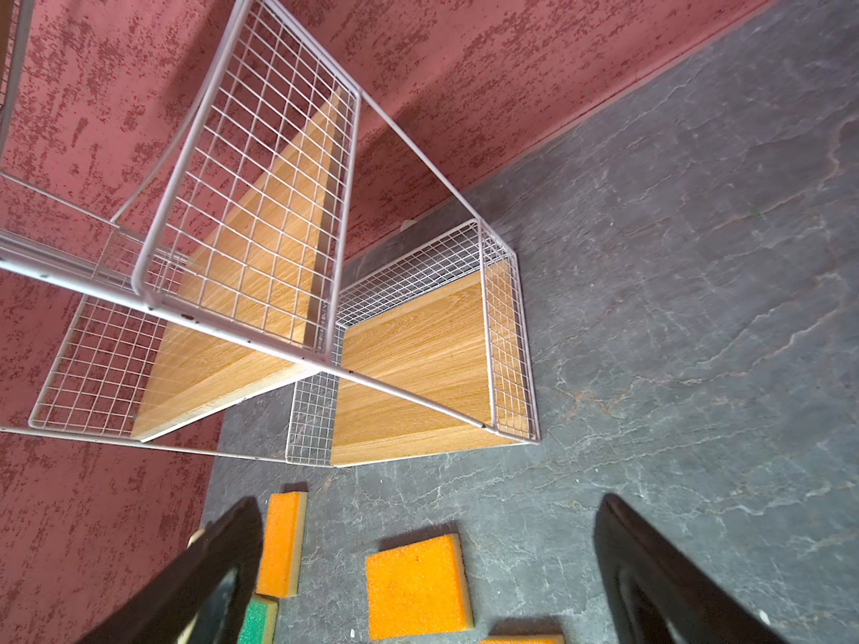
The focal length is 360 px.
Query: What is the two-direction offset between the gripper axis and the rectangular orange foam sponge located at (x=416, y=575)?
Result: Move the gripper 0.4 centimetres left and 28.3 centimetres down.
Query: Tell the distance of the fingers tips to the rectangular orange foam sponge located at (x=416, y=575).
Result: It's 31.8 centimetres.
